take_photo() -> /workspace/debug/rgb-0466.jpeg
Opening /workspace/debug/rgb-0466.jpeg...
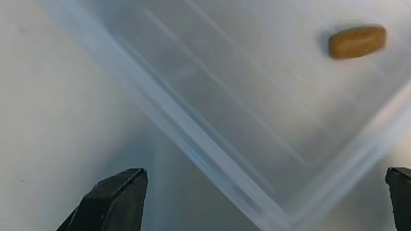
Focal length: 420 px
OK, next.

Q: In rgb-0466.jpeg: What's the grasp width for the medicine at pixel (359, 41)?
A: approx. 11 mm
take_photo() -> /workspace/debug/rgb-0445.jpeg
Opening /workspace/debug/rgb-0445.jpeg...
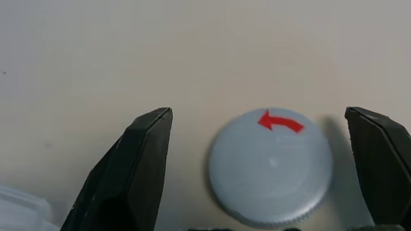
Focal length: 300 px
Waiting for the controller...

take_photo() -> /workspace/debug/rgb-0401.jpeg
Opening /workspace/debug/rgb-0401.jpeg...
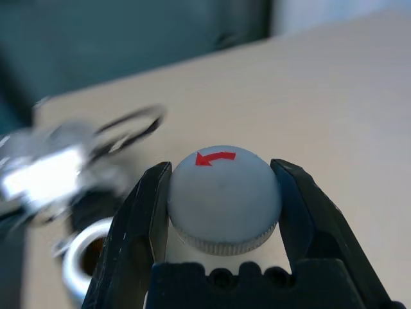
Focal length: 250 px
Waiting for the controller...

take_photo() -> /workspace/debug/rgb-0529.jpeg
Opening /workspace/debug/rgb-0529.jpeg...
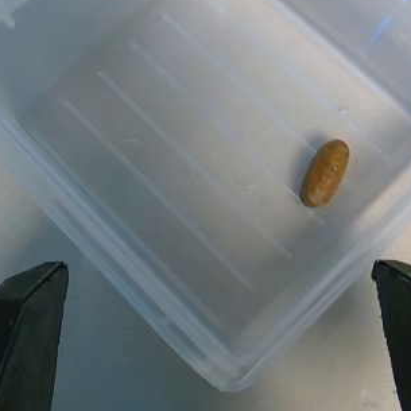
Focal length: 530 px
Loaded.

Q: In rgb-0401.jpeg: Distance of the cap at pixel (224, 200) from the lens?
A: approx. 103 mm
